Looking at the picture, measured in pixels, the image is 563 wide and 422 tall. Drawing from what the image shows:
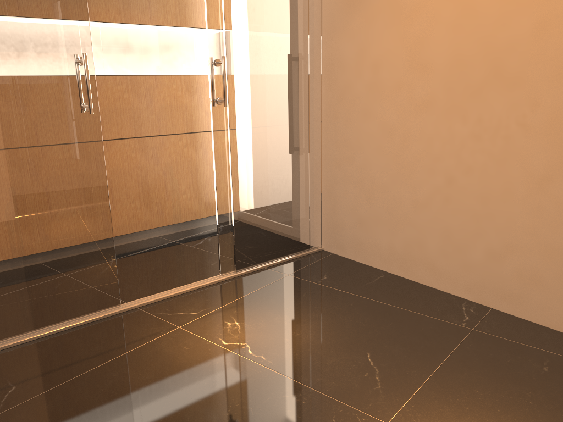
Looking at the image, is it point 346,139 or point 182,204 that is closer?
point 346,139

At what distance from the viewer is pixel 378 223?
357 cm

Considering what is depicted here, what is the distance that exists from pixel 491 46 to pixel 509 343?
162 cm

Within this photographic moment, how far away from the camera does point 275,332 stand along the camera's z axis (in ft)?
8.99

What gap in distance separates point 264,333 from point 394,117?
1672 millimetres

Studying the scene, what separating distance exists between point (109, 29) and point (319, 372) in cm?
311

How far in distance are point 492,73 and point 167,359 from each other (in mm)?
2347

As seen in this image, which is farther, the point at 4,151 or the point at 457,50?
the point at 457,50

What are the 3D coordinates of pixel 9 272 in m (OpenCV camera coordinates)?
(-1.46, 0.33, 2.61)

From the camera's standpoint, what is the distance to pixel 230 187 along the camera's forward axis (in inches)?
135

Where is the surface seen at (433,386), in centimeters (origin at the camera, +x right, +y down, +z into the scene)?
(70, 80, 223)

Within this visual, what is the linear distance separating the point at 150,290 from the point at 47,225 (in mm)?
891

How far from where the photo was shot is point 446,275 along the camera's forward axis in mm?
3196

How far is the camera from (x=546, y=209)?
263 cm

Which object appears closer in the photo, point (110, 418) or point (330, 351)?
point (110, 418)

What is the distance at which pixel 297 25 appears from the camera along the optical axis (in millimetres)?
3498

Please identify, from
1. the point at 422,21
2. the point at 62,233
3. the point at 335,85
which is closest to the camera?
the point at 62,233

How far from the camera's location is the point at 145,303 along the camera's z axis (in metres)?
3.11

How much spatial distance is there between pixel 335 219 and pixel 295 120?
0.86 metres

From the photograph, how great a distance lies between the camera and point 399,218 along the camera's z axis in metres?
3.42

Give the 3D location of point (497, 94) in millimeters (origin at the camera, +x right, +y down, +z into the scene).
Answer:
(1209, -654, 2731)

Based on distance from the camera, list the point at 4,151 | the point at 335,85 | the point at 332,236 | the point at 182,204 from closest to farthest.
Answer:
the point at 4,151 < the point at 335,85 < the point at 332,236 < the point at 182,204

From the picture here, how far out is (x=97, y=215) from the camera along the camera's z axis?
286cm
